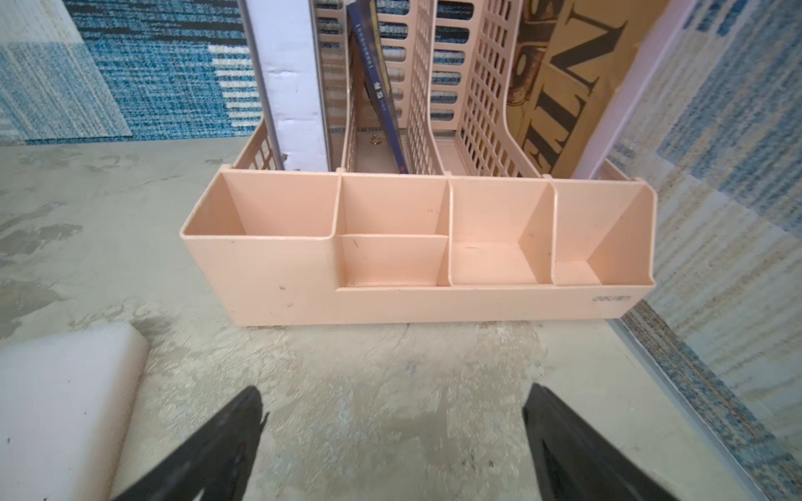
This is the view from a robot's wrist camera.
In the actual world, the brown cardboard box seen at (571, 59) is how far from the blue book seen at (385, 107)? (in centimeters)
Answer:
16.1
